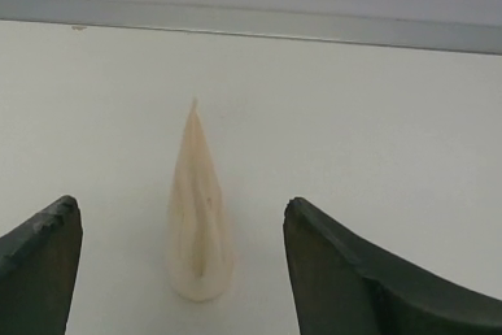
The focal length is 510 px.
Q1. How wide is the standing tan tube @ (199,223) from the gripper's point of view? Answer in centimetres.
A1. 3.0 centimetres

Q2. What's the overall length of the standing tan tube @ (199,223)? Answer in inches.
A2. 4.2 inches

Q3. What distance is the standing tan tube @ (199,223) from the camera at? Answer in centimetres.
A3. 27.9 centimetres

